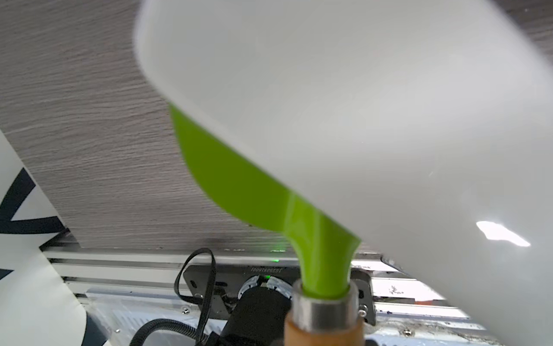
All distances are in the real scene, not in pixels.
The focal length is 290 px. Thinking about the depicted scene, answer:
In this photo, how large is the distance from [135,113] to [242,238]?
0.424ft

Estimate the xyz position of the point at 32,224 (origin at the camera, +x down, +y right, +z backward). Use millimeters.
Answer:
(61, -286, -389)

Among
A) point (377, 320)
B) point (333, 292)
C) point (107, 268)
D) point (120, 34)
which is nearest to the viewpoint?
point (333, 292)

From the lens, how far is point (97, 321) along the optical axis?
1.444ft

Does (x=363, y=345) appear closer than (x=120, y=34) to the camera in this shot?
Yes

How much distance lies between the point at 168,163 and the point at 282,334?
17.8cm

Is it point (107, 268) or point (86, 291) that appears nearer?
point (107, 268)

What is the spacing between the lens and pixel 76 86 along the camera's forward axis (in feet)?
0.848

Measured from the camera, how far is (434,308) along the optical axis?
0.228 m

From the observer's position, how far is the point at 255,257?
10.88 inches

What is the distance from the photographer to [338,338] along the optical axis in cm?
6.8

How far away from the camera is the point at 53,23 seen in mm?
238

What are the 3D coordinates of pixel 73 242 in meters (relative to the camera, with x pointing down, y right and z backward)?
(0.081, -0.241, -0.385)

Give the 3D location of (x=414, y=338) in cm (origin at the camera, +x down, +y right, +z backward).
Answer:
(14.6, 13.1, -24.7)

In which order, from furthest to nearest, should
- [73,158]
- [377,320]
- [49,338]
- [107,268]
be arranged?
[49,338] > [107,268] > [73,158] > [377,320]

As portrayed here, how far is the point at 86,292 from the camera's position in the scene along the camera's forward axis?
0.404m

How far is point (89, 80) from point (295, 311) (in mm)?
250

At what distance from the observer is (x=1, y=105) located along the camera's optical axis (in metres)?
0.297

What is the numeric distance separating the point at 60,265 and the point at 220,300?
22.9 centimetres

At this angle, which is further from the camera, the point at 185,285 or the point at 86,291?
the point at 86,291

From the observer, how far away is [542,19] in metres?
0.133

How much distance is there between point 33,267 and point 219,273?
25.0cm
